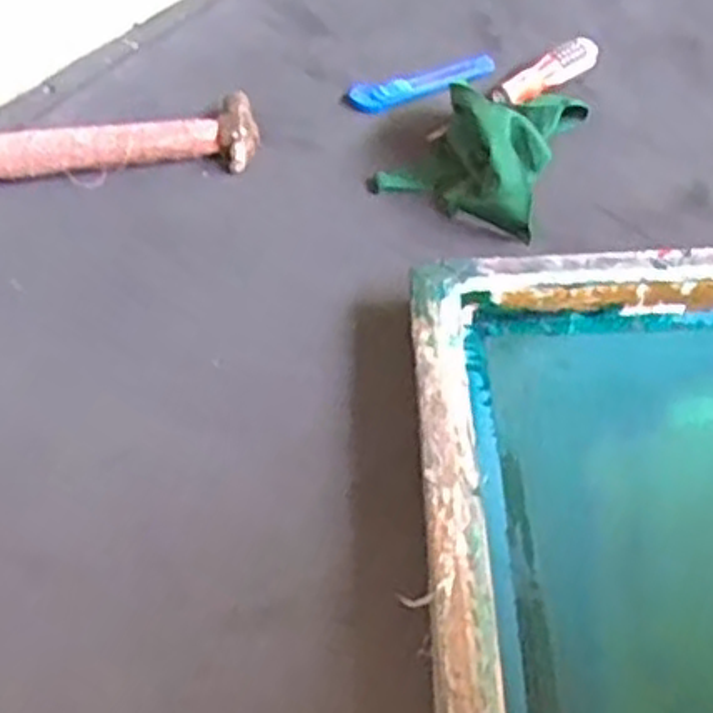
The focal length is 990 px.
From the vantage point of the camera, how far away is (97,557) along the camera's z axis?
60.8cm

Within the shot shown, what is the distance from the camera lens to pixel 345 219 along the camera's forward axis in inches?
29.87

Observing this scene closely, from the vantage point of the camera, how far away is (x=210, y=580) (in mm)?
595

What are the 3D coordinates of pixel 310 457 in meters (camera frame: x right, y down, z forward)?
(-0.028, 0.063, 0.631)

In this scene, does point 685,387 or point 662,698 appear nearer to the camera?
point 662,698

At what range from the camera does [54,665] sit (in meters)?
0.571

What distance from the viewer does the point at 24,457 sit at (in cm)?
66.7

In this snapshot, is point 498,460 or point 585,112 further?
point 585,112

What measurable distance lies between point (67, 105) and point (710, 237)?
1.797 ft

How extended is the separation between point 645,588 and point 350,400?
21.5cm

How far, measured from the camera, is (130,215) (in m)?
0.777

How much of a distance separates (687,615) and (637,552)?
1.72 inches

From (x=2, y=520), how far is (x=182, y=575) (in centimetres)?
12.3

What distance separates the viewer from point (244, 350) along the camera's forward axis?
2.302 ft

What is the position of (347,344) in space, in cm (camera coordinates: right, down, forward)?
(-0.6, -0.9, 66.9)

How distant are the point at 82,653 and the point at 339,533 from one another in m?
0.156

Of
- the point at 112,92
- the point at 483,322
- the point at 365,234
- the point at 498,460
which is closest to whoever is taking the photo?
the point at 498,460

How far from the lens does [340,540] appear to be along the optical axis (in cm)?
60.0

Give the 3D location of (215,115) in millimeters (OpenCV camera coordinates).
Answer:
(-114, -196, 809)

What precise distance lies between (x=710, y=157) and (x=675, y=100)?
2.74 inches

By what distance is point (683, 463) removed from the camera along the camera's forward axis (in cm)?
60.0

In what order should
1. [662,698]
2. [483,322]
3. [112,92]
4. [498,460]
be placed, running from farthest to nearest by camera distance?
1. [112,92]
2. [483,322]
3. [498,460]
4. [662,698]

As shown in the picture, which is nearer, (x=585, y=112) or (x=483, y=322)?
(x=483, y=322)
